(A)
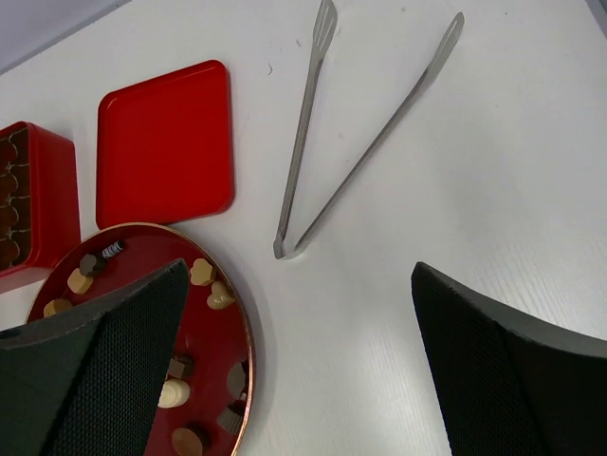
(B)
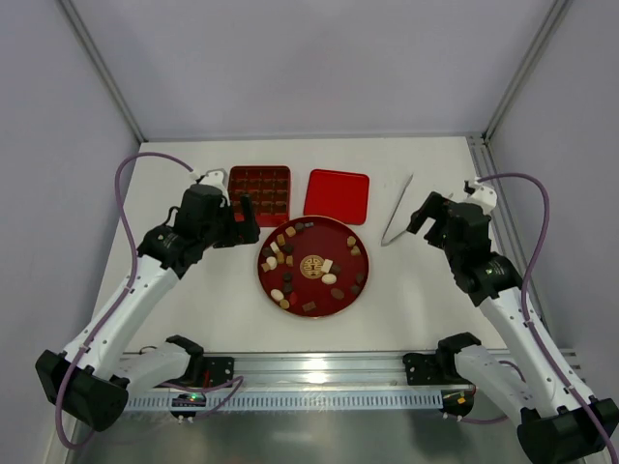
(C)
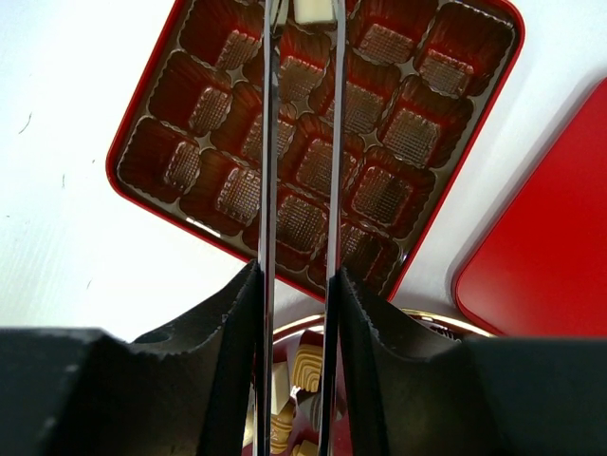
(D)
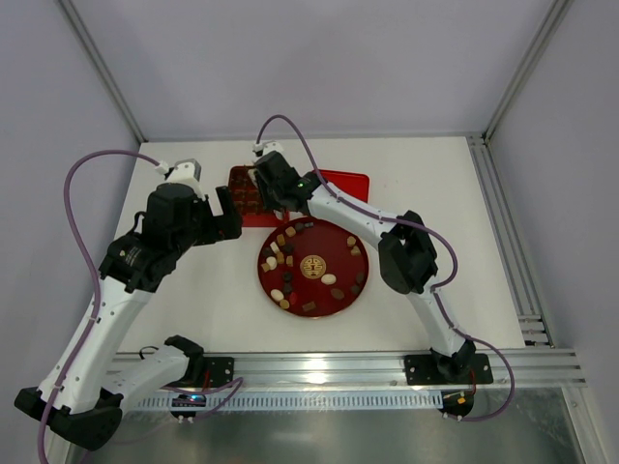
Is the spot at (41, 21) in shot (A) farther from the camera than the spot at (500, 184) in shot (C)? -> yes
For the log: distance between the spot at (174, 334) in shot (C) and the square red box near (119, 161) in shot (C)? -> 17.5 centimetres
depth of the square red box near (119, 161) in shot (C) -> 21.9 centimetres
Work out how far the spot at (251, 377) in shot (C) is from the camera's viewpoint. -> 11.2 centimetres
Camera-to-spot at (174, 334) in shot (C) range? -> 7.7 centimetres
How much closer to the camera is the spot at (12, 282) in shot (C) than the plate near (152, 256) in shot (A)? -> 12.7 centimetres
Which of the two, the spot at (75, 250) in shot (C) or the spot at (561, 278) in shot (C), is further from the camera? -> the spot at (75, 250) in shot (C)
